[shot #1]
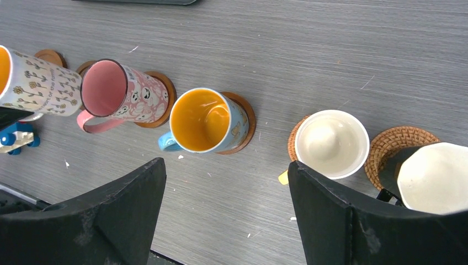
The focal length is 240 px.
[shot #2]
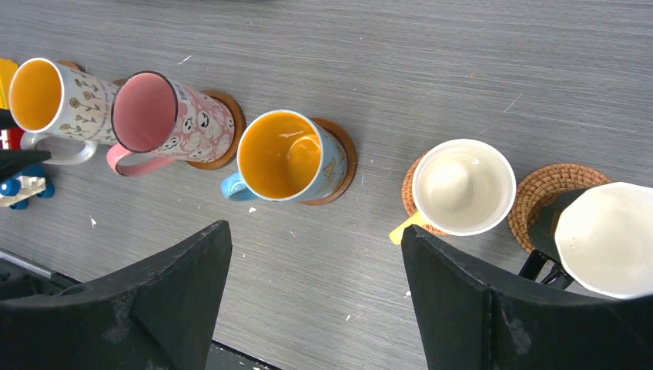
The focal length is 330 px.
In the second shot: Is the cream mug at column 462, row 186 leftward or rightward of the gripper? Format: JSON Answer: {"answer": "right"}
